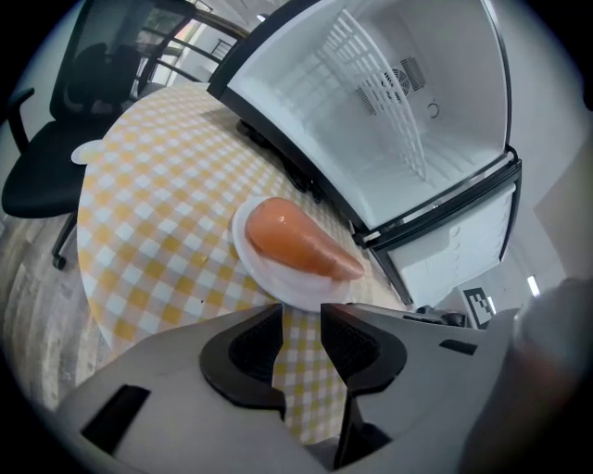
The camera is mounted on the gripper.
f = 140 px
I want to know how far point <304, 327> is from point <364, 280>. Give it in inches. Tell me briefly. Answer: Around 8.0 inches, point to point.
Seen from the camera, which is farther off, point <326, 226> or the plate? Tell me briefly. Answer: The more distant is point <326, 226>.
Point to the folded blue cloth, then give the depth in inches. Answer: I can't tell, because I don't see any folded blue cloth.
